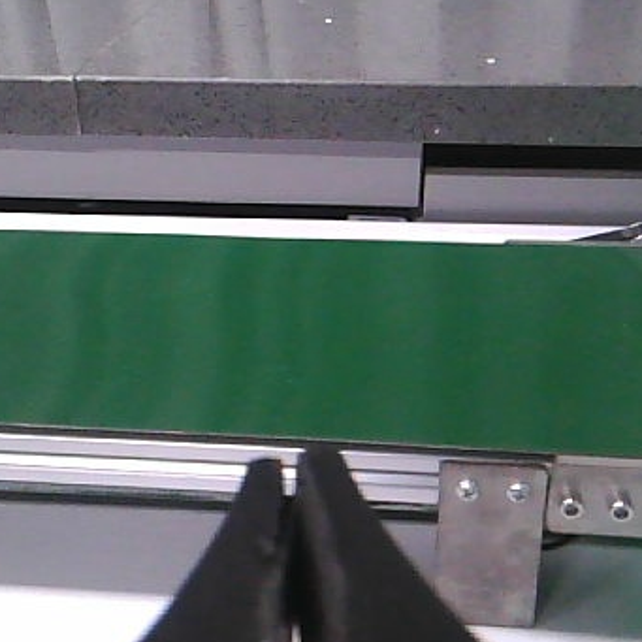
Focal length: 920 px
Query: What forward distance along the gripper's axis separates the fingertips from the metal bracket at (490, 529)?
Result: 5.7 inches
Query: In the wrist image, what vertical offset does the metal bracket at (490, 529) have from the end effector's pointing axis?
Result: 4.2 inches down
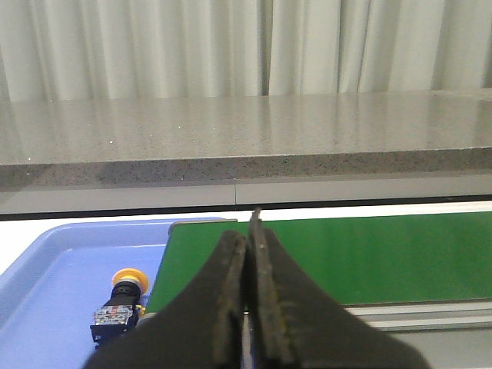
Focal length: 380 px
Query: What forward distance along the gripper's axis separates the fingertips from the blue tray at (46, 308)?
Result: 9.2 inches
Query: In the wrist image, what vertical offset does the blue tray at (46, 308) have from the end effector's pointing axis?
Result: 8.2 inches down
